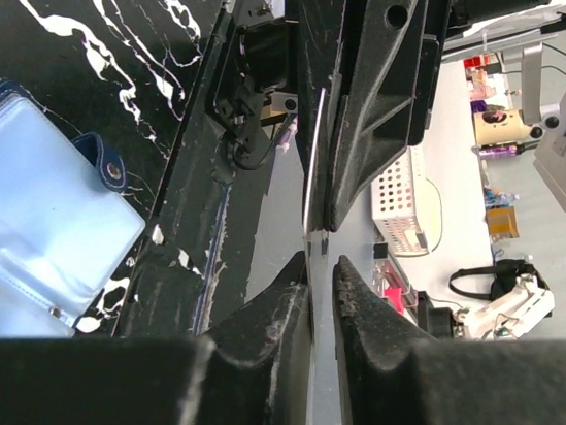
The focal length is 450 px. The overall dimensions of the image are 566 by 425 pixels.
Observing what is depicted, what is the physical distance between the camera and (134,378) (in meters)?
0.033

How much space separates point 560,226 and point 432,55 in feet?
9.511

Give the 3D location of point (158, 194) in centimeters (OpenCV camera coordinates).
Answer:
(-8.7, -1.3, 32.5)

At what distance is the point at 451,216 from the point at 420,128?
2.326m

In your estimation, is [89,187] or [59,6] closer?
[89,187]

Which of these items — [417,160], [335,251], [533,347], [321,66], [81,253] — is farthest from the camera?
[417,160]

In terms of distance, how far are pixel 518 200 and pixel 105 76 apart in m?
2.902

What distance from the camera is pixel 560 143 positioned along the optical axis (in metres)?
0.803

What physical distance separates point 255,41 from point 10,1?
0.220 m

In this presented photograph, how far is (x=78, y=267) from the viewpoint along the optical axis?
244 mm

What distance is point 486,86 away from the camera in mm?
3027

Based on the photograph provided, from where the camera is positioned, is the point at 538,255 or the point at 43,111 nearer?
the point at 43,111

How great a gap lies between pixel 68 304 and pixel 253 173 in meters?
0.235

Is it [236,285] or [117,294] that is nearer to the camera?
[117,294]

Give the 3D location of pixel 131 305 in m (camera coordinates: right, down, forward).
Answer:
(-0.094, 0.058, 0.289)

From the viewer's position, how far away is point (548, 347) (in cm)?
3.2

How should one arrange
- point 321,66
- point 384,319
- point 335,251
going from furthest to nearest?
1. point 335,251
2. point 321,66
3. point 384,319

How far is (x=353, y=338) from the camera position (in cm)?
7.8

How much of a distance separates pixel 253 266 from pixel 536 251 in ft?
8.779

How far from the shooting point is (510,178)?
2778 mm

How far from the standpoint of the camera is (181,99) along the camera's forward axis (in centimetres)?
35.9

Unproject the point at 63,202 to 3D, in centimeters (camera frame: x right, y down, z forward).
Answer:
(-11.0, -0.5, 23.7)

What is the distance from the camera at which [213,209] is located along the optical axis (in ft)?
1.244
